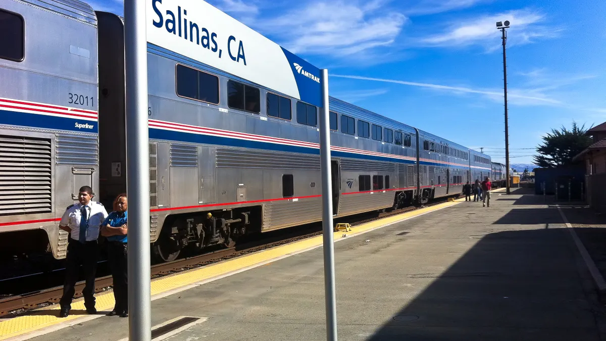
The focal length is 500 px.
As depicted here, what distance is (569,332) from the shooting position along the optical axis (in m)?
5.21

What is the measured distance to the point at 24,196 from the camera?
6457 mm

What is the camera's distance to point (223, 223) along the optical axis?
10.4m

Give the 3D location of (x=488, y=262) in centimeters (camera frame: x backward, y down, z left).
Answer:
(-931, 173, -346)

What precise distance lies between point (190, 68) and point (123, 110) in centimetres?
174

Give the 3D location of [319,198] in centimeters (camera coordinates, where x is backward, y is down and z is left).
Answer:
(-1452, 81, -49)

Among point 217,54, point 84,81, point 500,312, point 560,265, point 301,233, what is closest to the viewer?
point 217,54

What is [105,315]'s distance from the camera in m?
6.19

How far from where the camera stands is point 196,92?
30.8 ft

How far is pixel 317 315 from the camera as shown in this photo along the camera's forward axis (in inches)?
240

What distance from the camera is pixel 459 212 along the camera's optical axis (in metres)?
22.0

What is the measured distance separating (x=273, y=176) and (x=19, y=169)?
20.7 feet

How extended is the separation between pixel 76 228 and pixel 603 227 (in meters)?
14.9

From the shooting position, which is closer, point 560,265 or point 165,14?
point 165,14

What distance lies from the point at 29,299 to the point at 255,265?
3773 mm

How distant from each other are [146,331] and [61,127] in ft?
18.8

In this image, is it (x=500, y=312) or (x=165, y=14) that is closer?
(x=165, y=14)

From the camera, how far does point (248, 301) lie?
6.82m

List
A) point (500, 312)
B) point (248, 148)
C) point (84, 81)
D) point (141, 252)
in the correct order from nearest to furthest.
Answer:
point (141, 252) → point (500, 312) → point (84, 81) → point (248, 148)

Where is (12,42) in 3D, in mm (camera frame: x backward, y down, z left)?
(-6418, -1644, 3740)

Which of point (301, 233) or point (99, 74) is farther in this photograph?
point (301, 233)

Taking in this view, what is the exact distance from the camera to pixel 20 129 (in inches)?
252

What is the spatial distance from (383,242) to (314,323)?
6959 mm
